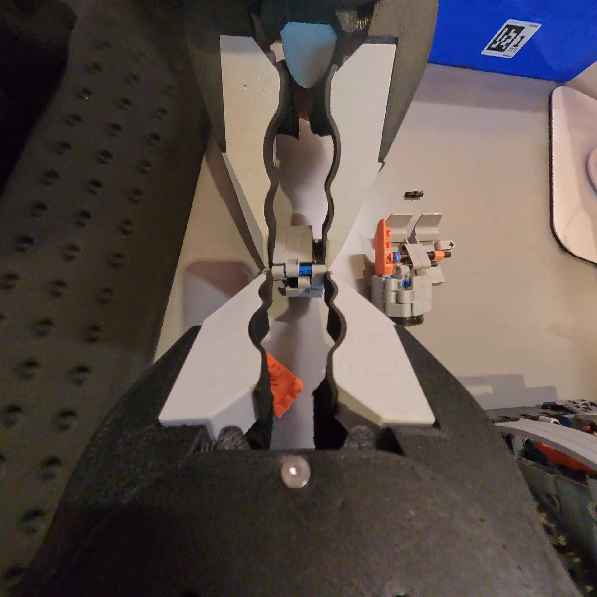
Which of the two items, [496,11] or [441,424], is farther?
[496,11]

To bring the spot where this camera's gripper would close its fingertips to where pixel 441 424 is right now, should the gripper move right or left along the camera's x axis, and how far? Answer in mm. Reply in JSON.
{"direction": "right", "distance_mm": 35}

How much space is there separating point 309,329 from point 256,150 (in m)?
0.116

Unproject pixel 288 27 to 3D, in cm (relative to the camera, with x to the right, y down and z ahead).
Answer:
(-0.5, -11.7, 10.8)

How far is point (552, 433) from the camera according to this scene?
0.388 ft

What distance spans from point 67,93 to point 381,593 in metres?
0.269

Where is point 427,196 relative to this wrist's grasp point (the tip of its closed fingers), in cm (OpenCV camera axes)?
(11.8, -7.9, 7.8)

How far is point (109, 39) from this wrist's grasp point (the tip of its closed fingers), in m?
0.215

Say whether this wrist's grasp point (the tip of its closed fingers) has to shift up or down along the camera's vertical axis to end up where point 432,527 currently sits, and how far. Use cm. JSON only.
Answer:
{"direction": "down", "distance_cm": 5.4}

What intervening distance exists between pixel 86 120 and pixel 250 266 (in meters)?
0.138

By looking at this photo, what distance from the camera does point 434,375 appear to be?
75 millimetres

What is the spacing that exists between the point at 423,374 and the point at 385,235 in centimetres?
12.2

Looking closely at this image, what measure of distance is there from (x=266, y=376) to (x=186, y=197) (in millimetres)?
156

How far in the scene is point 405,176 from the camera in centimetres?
23.0

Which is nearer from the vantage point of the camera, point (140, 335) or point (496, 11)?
point (140, 335)

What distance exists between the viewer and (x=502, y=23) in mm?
236

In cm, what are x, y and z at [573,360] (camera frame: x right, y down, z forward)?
(24.4, 5.5, 22.2)

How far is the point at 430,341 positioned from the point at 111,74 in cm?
30.0

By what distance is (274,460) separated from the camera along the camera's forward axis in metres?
0.051

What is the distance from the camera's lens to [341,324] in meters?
0.095

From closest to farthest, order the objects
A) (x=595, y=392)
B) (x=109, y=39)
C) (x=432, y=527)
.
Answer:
(x=432, y=527) → (x=109, y=39) → (x=595, y=392)

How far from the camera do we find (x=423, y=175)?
235mm

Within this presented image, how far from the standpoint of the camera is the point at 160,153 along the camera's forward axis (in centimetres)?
16.8

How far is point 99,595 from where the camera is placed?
36mm

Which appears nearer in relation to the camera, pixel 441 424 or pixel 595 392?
pixel 441 424

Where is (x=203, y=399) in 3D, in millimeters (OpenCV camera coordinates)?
(-25, 27, 67)

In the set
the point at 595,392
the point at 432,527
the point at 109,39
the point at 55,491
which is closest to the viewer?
the point at 432,527
